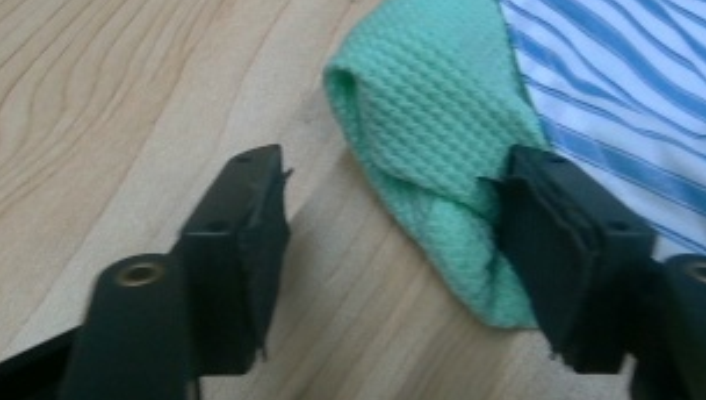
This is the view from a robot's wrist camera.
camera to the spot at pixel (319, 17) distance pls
0.135 meters

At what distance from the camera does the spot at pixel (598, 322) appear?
0.072 meters

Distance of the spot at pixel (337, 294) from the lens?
0.104 meters

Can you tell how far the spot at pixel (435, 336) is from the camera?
0.101 meters

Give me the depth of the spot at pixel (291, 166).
0.116 meters

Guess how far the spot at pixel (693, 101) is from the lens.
0.113 meters

